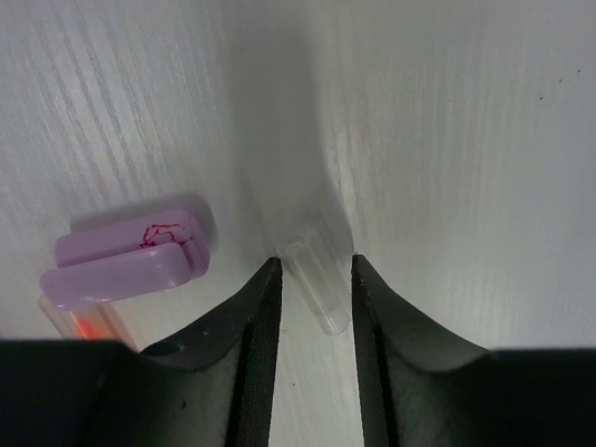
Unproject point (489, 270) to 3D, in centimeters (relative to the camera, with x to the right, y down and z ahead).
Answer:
(7.3, 1.8, 16.4)

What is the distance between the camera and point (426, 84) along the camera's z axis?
12.6 centimetres

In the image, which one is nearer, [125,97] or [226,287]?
[125,97]

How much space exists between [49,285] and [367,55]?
10.9cm

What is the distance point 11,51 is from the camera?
0.357 ft

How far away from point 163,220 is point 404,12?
0.293 ft

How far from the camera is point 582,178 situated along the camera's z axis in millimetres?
149

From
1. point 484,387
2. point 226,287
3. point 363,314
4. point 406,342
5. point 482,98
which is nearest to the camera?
point 484,387

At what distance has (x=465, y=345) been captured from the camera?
0.076m

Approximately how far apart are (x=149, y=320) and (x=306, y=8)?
0.113 metres

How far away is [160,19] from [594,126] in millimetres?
138

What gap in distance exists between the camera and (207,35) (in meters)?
0.112

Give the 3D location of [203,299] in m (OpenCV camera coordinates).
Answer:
(-0.032, 0.026, 0.153)

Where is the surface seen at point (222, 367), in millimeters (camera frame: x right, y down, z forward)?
(-11, 21, 66)

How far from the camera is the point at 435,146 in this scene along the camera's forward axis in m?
0.136

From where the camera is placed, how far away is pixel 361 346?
0.364ft

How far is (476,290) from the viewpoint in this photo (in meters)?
0.168

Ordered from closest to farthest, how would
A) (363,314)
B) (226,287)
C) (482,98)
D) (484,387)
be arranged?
(484,387) → (363,314) → (482,98) → (226,287)

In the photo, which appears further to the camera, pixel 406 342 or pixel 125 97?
pixel 125 97

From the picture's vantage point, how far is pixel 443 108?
5.12 inches

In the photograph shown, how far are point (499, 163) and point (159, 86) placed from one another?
0.108 metres

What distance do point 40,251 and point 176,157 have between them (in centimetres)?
5.2

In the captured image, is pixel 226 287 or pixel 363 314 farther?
pixel 226 287
